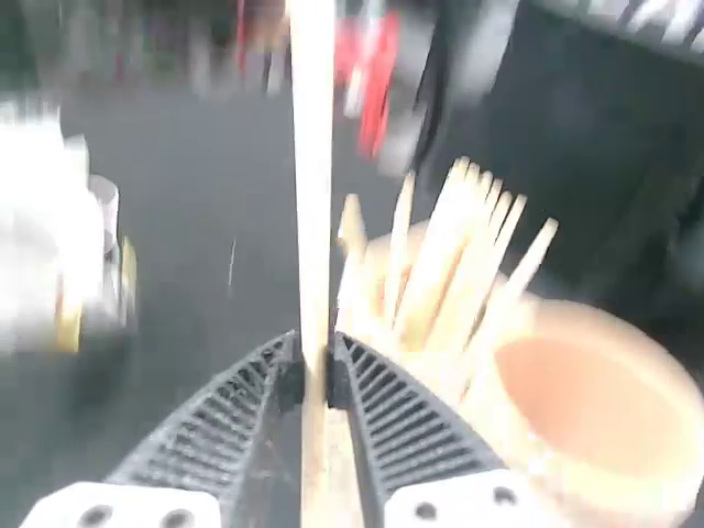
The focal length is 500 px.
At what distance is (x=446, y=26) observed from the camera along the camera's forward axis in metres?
0.649

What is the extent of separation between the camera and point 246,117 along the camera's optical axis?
605mm

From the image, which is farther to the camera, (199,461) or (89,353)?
(89,353)

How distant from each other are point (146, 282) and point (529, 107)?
49.8cm

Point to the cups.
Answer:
[583,410]

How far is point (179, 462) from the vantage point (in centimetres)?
8.4

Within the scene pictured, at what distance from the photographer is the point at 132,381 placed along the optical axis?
0.338 meters

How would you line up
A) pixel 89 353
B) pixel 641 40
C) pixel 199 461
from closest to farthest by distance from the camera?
pixel 199 461 → pixel 89 353 → pixel 641 40

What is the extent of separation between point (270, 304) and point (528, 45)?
0.437 meters

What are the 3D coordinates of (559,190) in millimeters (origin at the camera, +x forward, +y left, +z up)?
(660, -281, 87)

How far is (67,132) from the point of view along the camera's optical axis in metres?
0.525

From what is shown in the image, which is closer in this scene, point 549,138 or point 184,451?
point 184,451

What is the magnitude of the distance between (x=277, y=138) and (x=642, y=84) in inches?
15.67

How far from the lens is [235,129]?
1.914ft

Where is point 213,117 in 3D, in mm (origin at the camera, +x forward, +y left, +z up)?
(593, 156, 166)

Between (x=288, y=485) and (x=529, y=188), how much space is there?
1.751ft

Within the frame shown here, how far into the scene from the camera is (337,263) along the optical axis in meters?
0.450

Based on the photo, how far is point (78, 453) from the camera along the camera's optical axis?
0.982 feet
